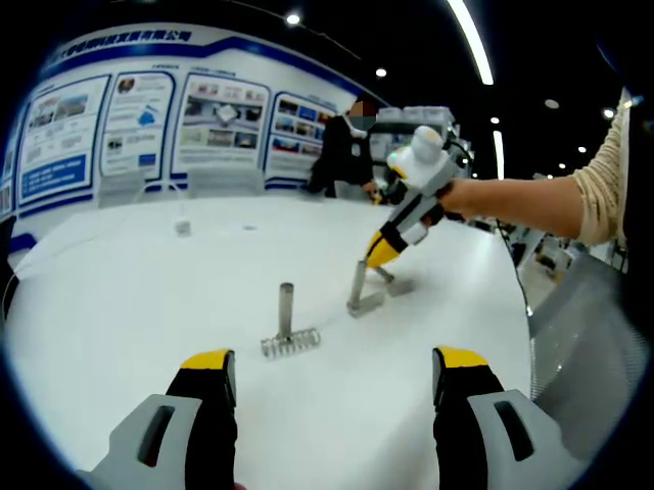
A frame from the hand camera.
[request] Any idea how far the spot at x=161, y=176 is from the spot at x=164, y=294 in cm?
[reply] Best guess: 193.9 centimeters.
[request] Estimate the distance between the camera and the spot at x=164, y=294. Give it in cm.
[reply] Somewhere near 20.2 centimeters.
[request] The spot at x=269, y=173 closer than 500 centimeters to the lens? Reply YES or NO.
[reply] YES
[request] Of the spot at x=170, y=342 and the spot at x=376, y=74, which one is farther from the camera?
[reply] The spot at x=376, y=74, I'd say.
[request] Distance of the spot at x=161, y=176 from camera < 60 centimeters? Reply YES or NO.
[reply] NO
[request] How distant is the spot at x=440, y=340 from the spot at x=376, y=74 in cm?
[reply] Close to 364.1 centimeters.
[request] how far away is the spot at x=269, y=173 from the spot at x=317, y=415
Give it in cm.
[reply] About 238.7 centimeters, straight-line.
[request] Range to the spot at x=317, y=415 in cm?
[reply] Around 11.7 centimeters.
